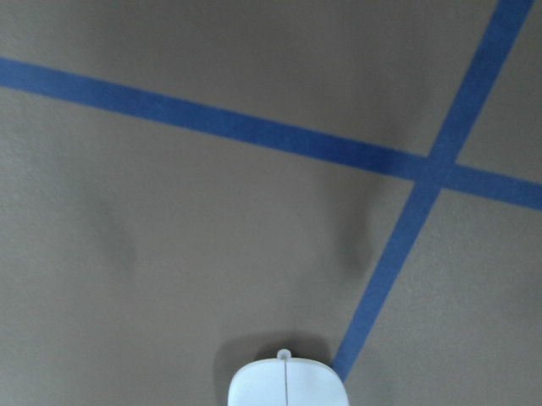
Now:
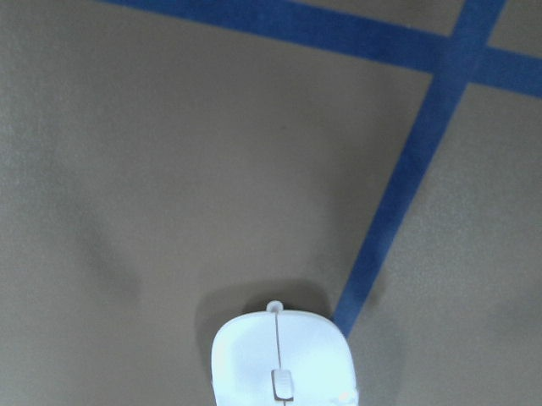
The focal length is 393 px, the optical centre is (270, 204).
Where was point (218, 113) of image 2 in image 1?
[248, 203]
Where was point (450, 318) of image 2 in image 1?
[431, 367]
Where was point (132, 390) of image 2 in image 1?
out of view
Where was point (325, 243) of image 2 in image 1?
[329, 303]
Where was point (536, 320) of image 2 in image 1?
[504, 371]
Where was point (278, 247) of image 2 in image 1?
[289, 305]
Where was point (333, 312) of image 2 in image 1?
[332, 359]
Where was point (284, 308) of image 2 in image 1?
[292, 356]
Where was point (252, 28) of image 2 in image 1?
[279, 146]
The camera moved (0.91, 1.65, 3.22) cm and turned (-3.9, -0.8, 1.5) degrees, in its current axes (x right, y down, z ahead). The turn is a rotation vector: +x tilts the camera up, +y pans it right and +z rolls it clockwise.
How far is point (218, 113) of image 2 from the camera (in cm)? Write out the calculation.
Match in image 1: (248, 203)
Lens distortion: small
With the camera's turn undone = (248, 203) rotated by (3.9, 0.8, -1.5) degrees = (253, 177)
Parallax in y = 177 - 113 = 64 px
Pixels from centre = 177 - 204 = -27 px
Depth = (focal length · move down - pixels from centre · move ahead) / parallax = (393 · 1.65 - (-27) · 3.22) / 64 = (648.45 - (-86.94)) / 64 = 735.39 / 64 = 11.5 cm
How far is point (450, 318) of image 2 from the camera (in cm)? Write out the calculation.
Match in image 1: (431, 367)
Lens distortion: small
With the camera's turn undone = (431, 367) rotated by (3.9, 0.8, -1.5) degrees = (437, 333)
Parallax in y = 333 - 318 = 15 px
Pixels from centre = 333 - 204 = 129 px
Depth = (focal length · move down - pixels from centre · move ahead) / parallax = (393 · 1.65 - 129 · 3.22) / 15 = (648.45 - 415.38) / 15 = 233.07 / 15 = 15.5 cm
